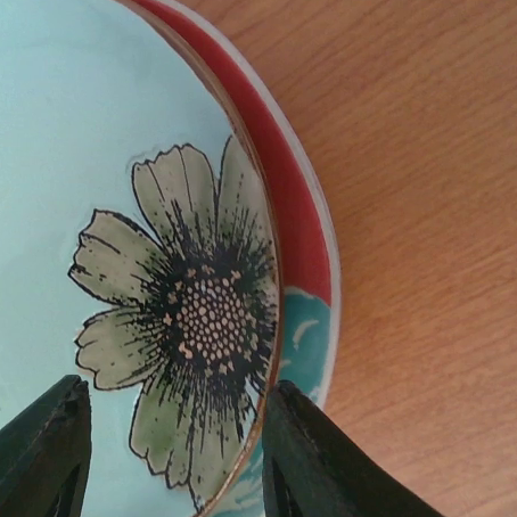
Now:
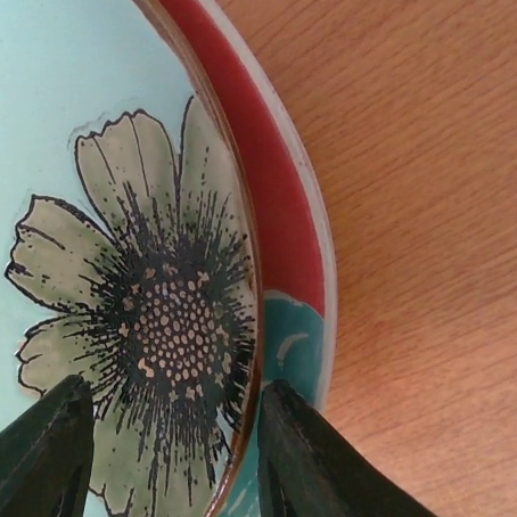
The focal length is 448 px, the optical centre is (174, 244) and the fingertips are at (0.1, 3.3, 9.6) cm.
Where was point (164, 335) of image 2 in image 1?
[202, 323]
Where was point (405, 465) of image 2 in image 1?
[399, 438]
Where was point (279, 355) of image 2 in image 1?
[295, 339]
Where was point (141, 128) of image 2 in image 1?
[188, 157]
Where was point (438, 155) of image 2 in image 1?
[424, 183]
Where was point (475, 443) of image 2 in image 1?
[456, 418]
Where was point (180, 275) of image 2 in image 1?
[216, 274]
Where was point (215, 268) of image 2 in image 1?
[246, 267]
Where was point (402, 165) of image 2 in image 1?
[395, 190]
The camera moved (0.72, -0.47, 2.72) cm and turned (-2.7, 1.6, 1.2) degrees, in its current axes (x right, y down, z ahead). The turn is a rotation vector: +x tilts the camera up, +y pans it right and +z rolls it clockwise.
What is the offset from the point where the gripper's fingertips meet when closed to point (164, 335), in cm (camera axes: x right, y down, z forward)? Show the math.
Same point in image 1: (202, 323)
Lens distortion: small
Without the rotation = (202, 323) rotated by (2.7, -1.6, -1.2) degrees = (191, 301)
Parallax in y = 301 - 335 = -34 px
Pixels from centre = 301 - 244 = 57 px
Depth = (focal length × move down - pixels from centre × move ahead) / parallax = (448 × (-0.47) - 57 × 2.72) / (-34) = (-210.56 - 155.04) / (-34) = -365.6 / (-34) = 10.8 cm
Right of the camera = (x - centre x) × depth / focal length = (164 - 174) × 10.8 / 448 = -0.2 cm
Down from the camera = (y - centre y) × depth / focal length = (335 - 244) × 10.8 / 448 = 2.2 cm
From the fingertips = (right, down, depth) - fingertips = (-0.2, 2.2, 10.8) - (0.1, 3.3, 9.6) = (-0.3, -1.1, 1.2) cm
Between the fingers? no
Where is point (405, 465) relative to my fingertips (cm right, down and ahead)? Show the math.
Same point in image 1: (399, 438)
Lens distortion: small
Without the rotation = (399, 438) rotated by (2.7, -1.6, -1.2) degrees = (383, 407)
Parallax in y = 407 - 465 = -58 px
Pixels from centre = 407 - 244 = 163 px
Depth = (focal length × move down - pixels from centre × move ahead) / parallax = (448 × (-0.47) - 163 × 2.72) / (-58) = (-210.56 - 443.36) / (-58) = -653.92 / (-58) = 11.3 cm
Right of the camera = (x - centre x) × depth / focal length = (405 - 174) × 11.3 / 448 = 5.8 cm
Down from the camera = (y - centre y) × depth / focal length = (465 - 244) × 11.3 / 448 = 5.6 cm
From the fingertips = (right, down, depth) - fingertips = (5.8, 5.6, 11.3) - (0.1, 3.3, 9.6) = (5.7, 2.3, 1.7) cm
Between the fingers? no
